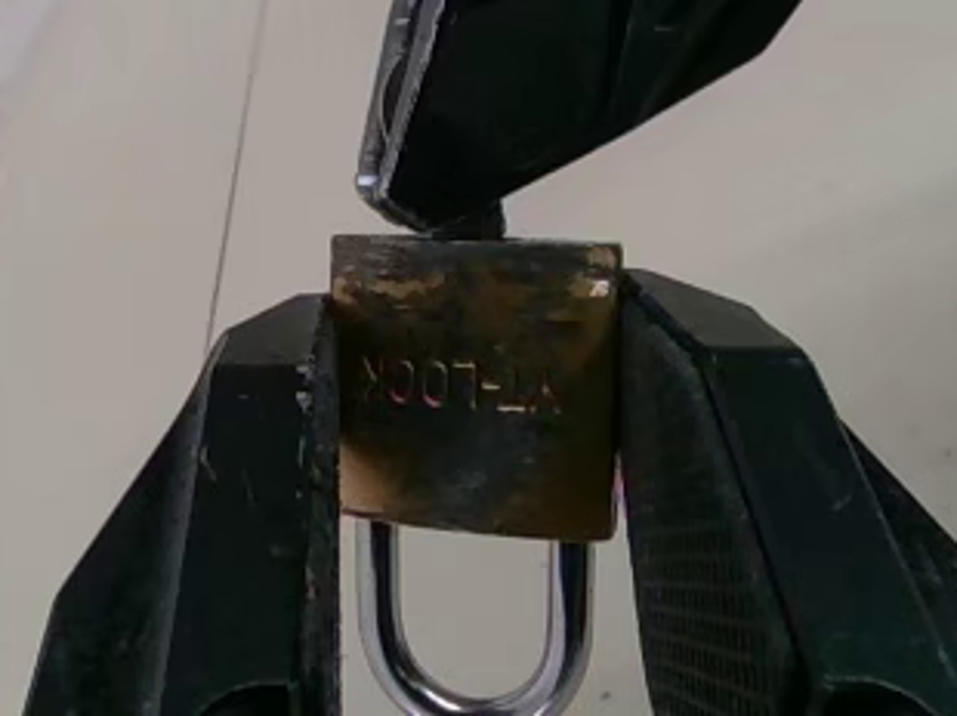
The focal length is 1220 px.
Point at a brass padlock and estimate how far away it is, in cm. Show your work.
Location: (476, 347)
Edge pixels: (469, 530), (476, 243)
Span in pixels = sqrt((476 - 469)^2 + (530 - 243)^2) = 287 px
Physical span ≈ 2.4 cm
Depth = focal length * physical span / span in pixels = 1220 * 2.4 / 287 = 10.2 cm
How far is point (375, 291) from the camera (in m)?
0.098
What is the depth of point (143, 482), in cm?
7.4
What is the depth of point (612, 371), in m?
0.096
